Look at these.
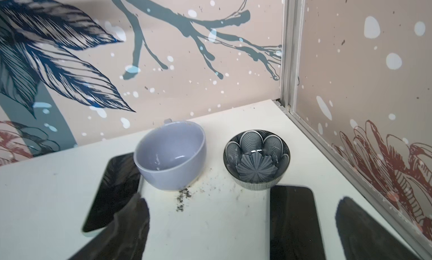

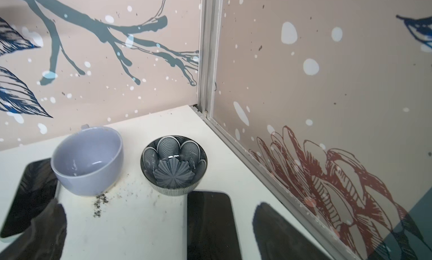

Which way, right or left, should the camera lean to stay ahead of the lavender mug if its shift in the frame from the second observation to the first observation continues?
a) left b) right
b
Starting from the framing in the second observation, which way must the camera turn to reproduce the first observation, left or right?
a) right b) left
b
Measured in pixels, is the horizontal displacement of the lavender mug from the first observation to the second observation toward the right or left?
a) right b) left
b
